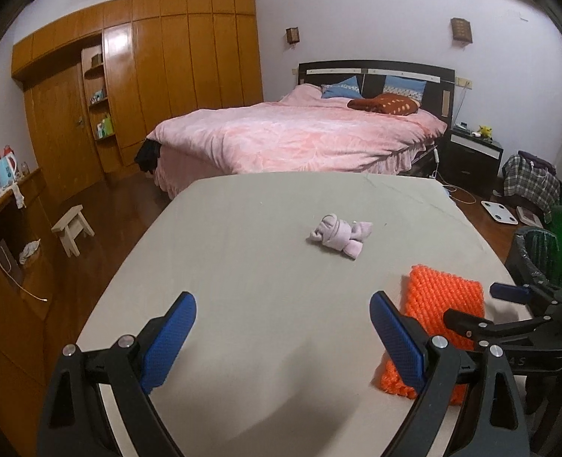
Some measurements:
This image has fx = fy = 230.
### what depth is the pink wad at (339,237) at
The z-distance from the camera to the pink wad at (339,237) is 0.256 meters.

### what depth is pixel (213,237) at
The z-distance from the camera to pixel (213,237) is 0.320 meters.

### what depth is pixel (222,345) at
The z-distance from the camera to pixel (222,345) is 0.184 meters.

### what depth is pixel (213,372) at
The z-distance from the camera to pixel (213,372) is 0.161 meters.

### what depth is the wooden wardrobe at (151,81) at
The z-distance from the camera to the wooden wardrobe at (151,81) is 2.077 meters.

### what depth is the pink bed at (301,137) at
The z-distance from the camera to the pink bed at (301,137) is 0.701 meters.

